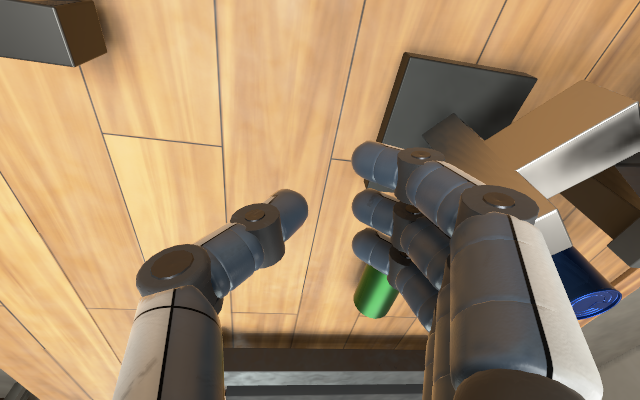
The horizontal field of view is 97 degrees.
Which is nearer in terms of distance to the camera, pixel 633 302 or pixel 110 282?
pixel 110 282

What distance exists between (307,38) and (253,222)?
231 millimetres

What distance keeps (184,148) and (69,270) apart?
12.66 inches

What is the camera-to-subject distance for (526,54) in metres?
0.295

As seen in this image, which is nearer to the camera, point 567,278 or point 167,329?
point 167,329

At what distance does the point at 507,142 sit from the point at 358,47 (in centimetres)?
16.2

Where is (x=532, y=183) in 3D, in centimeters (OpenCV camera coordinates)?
(16.9, -1.3, 22.8)

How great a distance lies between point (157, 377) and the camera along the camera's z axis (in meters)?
0.060

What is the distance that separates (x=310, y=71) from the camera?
0.292m

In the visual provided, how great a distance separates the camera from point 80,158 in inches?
13.29

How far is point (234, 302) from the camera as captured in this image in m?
0.545

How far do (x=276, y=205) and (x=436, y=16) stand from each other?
262 millimetres

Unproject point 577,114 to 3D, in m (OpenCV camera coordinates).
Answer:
(0.191, -0.063, 0.212)

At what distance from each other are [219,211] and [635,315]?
11.654 ft

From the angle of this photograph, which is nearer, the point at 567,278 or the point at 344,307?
the point at 567,278

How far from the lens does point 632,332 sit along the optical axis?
261.0 cm

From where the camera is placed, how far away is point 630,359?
112.53 inches

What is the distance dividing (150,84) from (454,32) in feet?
1.003

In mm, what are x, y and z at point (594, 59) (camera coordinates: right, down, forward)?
(289, -148, 302)

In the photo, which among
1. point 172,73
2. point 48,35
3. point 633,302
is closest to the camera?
point 48,35

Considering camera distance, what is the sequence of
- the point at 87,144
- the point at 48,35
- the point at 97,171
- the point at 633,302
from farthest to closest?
1. the point at 633,302
2. the point at 97,171
3. the point at 87,144
4. the point at 48,35

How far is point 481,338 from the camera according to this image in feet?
0.145

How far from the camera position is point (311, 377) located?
1.902ft
